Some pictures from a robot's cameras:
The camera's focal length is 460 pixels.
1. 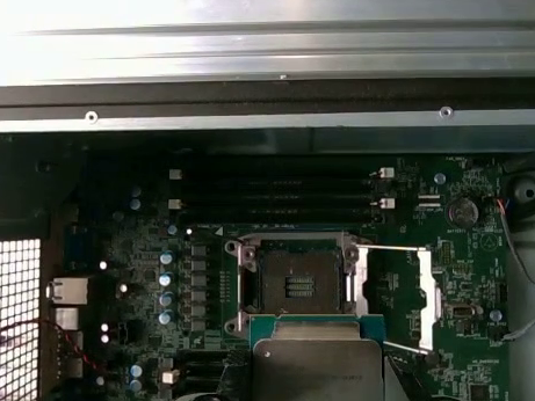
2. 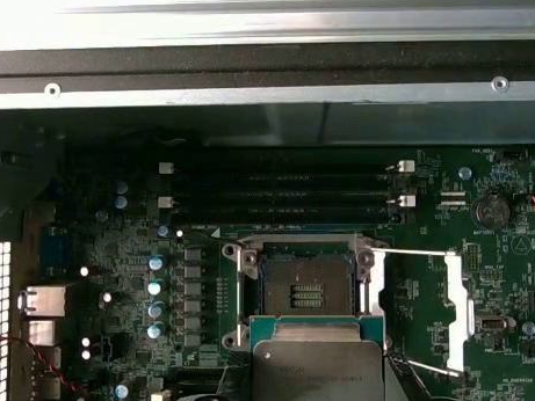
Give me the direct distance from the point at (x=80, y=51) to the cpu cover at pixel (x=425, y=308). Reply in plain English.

It's about 0.234 m.

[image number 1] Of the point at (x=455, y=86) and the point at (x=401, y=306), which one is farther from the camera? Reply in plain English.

The more distant is the point at (x=401, y=306).

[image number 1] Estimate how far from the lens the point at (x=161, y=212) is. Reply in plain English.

The depth is 0.330 m.

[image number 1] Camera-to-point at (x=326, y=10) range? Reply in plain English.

It's about 0.341 m away.

